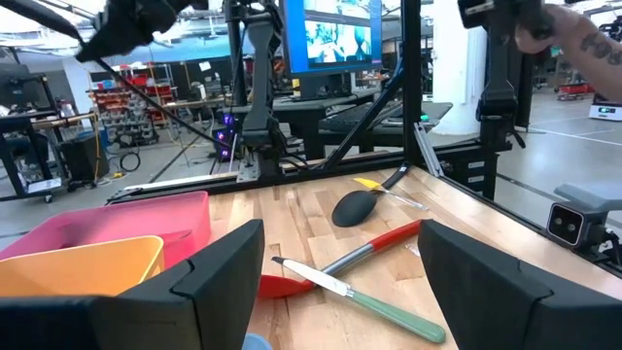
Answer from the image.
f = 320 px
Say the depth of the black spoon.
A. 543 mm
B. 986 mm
A.

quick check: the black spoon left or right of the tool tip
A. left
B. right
B.

